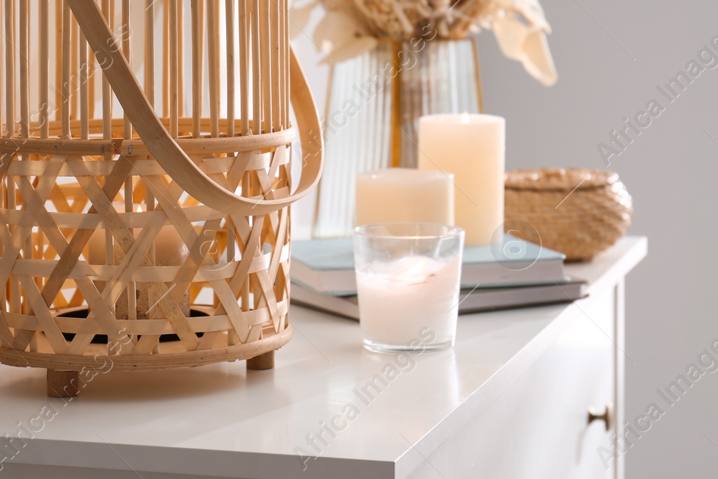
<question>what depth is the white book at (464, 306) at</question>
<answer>1189 mm from the camera.</answer>
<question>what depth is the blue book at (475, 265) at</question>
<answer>1224 mm from the camera.</answer>
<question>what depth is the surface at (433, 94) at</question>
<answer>1484 mm from the camera.</answer>
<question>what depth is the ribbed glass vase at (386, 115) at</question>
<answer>1497 mm from the camera.</answer>
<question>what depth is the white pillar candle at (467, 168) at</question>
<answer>1340 mm from the camera.</answer>
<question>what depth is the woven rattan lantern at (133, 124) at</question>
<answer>957 mm from the camera.</answer>
